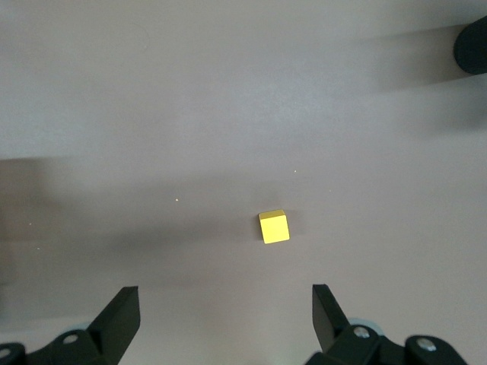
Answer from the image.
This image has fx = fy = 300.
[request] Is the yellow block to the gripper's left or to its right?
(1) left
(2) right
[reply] 2
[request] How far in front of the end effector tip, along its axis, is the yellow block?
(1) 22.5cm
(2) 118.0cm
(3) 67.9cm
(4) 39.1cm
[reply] 4
